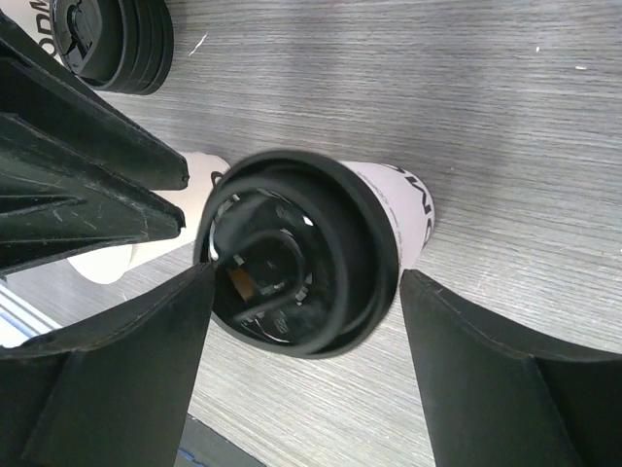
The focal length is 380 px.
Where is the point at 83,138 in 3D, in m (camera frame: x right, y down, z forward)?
(-0.088, -0.036, 0.144)

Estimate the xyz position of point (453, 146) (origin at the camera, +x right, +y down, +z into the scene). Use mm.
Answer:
(81, -50, 217)

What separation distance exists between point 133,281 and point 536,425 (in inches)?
16.79

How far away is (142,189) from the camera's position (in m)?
0.138

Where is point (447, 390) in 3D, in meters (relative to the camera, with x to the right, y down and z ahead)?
(0.035, 0.041, 0.098)

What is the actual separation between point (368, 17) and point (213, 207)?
16.0 cm

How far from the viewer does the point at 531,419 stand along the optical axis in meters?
0.062

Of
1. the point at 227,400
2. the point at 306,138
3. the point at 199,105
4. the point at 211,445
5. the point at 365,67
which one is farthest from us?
the point at 211,445

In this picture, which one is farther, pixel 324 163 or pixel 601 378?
pixel 324 163

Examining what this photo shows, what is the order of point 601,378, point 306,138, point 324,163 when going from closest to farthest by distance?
point 601,378 → point 324,163 → point 306,138

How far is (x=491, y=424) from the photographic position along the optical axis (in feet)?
0.243

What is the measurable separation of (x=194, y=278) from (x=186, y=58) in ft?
0.806

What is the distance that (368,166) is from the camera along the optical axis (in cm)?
18.5

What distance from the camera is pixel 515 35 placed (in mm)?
190

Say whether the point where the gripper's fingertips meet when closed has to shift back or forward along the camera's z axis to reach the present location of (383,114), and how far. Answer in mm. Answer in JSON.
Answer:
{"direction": "forward", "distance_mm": 84}

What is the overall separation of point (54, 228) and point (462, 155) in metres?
0.200

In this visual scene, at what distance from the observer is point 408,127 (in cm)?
22.8

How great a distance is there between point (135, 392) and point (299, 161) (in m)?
0.087

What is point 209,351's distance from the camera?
37.6 centimetres

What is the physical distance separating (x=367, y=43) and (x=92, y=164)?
0.175m

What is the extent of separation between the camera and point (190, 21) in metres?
0.295

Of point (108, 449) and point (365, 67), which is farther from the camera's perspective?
point (365, 67)

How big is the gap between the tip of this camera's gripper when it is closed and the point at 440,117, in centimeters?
13.2

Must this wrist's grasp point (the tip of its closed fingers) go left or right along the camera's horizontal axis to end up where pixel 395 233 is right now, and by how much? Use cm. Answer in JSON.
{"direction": "right", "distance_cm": 3.3}

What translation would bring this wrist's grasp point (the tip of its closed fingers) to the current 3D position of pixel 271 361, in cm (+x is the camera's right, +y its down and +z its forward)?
(-3.3, 9.5, 18.5)

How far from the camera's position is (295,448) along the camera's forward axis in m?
0.343
